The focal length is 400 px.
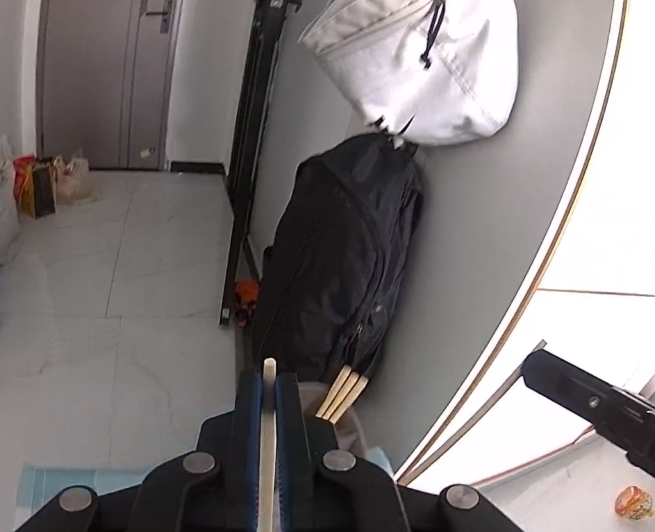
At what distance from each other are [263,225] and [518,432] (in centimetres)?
105.9

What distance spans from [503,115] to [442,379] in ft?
1.081

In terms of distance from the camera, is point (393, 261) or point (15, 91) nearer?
point (393, 261)

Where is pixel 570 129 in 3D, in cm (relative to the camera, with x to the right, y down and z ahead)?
(24.0, -13.2, 31.5)

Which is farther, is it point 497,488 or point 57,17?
point 57,17

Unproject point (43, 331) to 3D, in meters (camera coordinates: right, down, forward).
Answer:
(-0.849, 0.193, 0.958)

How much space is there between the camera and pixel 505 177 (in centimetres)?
40.1

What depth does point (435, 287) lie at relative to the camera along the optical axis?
516mm

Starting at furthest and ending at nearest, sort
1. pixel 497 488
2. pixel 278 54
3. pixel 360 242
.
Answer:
pixel 278 54
pixel 497 488
pixel 360 242

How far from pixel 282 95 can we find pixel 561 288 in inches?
42.43

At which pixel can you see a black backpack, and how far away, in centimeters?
(339, 261), 49.1 centimeters

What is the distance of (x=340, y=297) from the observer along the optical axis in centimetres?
50.5

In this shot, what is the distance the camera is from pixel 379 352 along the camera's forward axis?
1.991 feet

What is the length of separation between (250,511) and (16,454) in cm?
96.5

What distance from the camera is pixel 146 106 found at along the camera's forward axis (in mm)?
2043

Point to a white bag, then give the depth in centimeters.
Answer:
[426, 37], 31.5 centimeters

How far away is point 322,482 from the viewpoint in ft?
0.228

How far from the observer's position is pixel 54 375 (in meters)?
0.850

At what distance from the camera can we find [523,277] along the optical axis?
1.242 feet

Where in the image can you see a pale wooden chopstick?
(267, 479)
